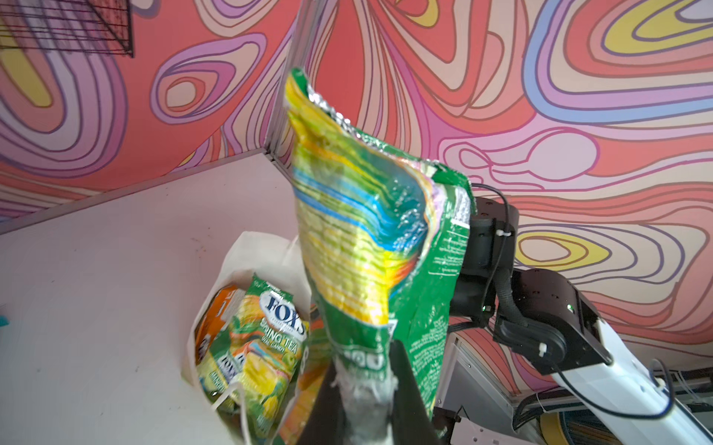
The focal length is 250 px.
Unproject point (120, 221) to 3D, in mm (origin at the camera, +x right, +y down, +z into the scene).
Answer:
(-472, 6, 491)

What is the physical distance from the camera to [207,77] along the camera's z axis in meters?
0.531

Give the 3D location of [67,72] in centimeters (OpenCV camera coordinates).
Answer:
(-43.3, -20.2, 36.9)

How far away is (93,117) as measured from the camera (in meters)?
0.427

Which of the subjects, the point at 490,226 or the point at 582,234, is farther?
the point at 582,234

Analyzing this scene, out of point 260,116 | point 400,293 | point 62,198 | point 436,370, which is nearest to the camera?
point 400,293

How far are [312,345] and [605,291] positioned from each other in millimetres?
630

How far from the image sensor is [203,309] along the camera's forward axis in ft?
1.070

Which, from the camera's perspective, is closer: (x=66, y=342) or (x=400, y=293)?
(x=400, y=293)

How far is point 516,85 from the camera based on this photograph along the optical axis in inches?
16.82

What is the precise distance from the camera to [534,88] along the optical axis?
415 mm

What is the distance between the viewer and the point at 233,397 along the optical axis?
0.870 ft

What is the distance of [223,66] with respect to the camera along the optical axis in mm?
538

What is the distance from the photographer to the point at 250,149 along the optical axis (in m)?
0.780

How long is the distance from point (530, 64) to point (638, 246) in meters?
0.343

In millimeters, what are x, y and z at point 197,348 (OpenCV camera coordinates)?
(-199, 149, 307)

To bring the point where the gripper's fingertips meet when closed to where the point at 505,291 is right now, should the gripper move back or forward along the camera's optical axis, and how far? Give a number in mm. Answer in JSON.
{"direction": "forward", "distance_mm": 141}

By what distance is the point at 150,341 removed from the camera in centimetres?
41.1

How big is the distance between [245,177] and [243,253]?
43.1 centimetres

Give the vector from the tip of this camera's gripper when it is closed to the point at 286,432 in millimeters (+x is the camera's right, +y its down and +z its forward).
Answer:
(-27, 26, 1)

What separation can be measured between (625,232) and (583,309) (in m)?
0.307

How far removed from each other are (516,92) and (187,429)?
28.90 inches

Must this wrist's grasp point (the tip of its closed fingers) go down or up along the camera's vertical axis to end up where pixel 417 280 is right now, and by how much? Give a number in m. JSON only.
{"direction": "up", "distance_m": 0.026}

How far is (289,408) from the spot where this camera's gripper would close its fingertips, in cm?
3.1

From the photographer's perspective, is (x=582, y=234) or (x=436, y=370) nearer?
(x=436, y=370)

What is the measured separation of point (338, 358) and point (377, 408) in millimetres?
16

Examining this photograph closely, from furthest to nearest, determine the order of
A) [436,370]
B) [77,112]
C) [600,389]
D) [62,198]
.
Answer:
[62,198]
[77,112]
[600,389]
[436,370]
